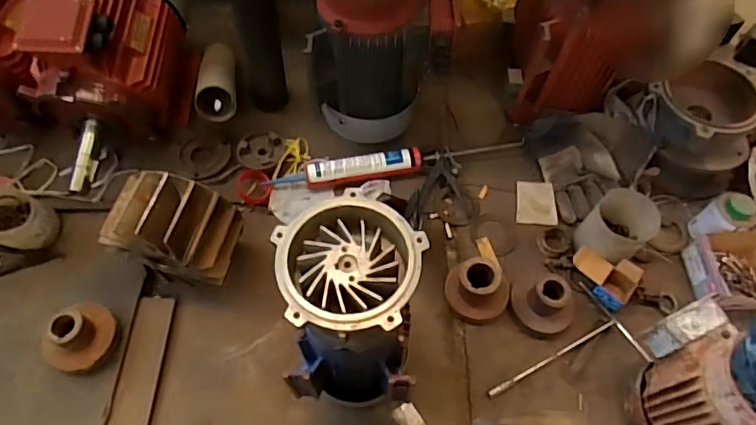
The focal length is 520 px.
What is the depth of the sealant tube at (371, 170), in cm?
112.4
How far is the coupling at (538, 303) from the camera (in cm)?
97.2
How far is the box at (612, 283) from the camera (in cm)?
102.4
